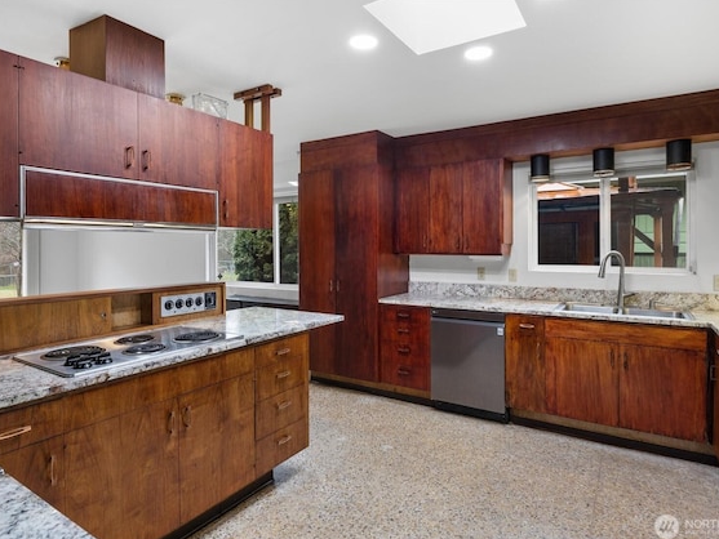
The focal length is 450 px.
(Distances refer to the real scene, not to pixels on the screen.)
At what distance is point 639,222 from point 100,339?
3876 millimetres

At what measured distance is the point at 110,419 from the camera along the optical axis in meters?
1.69

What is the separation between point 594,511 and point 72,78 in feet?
10.6

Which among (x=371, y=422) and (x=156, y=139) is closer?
(x=156, y=139)

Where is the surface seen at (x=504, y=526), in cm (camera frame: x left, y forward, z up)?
(-70, 218, -124)

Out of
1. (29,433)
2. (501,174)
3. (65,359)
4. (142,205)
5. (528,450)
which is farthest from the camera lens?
(501,174)

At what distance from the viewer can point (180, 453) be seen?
6.39ft

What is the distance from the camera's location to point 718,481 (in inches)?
102

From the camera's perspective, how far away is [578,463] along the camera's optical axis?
9.28ft

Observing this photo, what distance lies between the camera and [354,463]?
9.24 ft

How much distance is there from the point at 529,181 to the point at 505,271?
0.82m

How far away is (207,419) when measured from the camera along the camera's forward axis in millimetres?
2062

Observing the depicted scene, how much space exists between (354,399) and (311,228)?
1662 mm

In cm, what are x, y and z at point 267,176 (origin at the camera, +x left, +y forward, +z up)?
(61, 302, 63)

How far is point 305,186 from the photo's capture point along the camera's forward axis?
4455 mm

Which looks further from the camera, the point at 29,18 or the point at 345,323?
the point at 345,323

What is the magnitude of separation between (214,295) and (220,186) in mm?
716

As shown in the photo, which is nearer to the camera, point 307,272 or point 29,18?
point 29,18

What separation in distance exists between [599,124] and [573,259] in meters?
1.12

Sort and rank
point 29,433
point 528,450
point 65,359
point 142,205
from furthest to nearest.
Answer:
point 528,450 → point 142,205 → point 65,359 → point 29,433

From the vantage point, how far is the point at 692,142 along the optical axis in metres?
3.24

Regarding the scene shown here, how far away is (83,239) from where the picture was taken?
216 centimetres

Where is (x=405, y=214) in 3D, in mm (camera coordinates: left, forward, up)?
(-436, 4246, 516)
